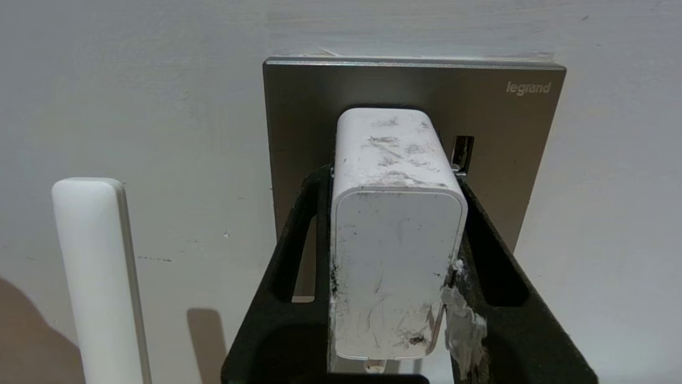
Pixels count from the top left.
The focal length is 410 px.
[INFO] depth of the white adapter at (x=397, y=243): 9.3 cm
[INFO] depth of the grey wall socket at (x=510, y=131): 12.8 cm
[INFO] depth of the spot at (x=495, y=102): 12.3 cm
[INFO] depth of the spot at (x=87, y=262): 9.1 cm
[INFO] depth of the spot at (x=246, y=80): 13.0 cm
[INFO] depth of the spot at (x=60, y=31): 12.4 cm
